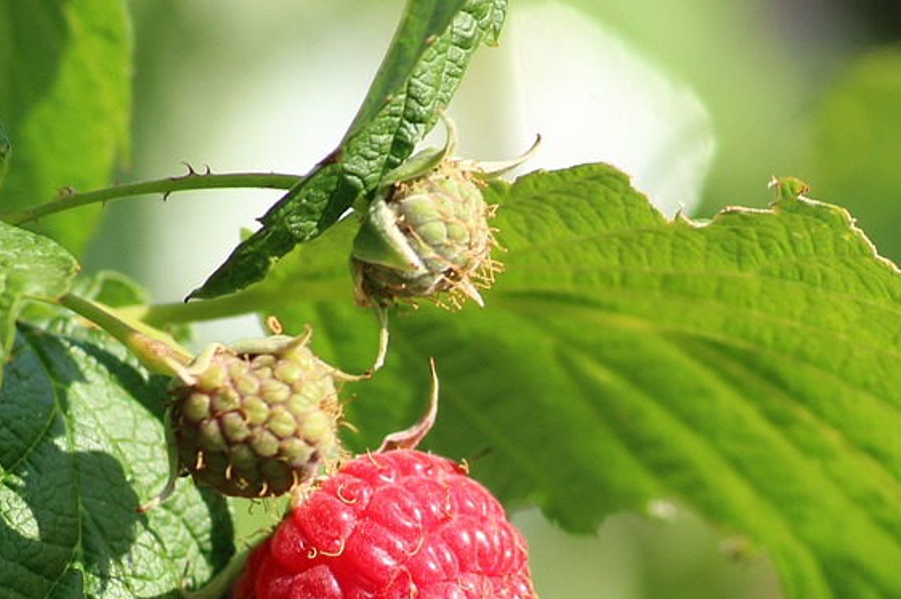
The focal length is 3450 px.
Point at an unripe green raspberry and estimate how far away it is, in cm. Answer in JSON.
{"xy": [255, 417], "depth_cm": 21.1}
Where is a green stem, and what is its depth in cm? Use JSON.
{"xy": [153, 189], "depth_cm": 21.0}
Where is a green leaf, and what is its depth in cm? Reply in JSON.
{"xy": [731, 393], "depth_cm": 23.3}
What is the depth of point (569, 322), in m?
0.232
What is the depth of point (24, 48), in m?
0.251
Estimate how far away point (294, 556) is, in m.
0.219
